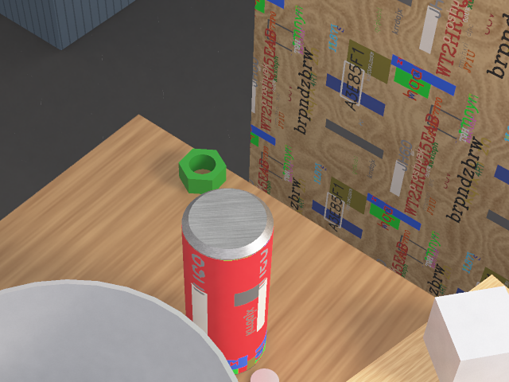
Is the can @ x=229, y=271 or the nut @ x=202, y=162 the nearer one?
can
Looking at this photo, what's the depth of the surface at x=106, y=311 in cm?
54.2
At what distance from the camera does the surface at x=244, y=285 appear in cm?
54.4
From the surface at x=106, y=311, how far is the nut @ x=202, y=162 in cm?
22.1
Less than 330 centimetres from the camera: is that where the surface at x=198, y=146 is?
Yep.
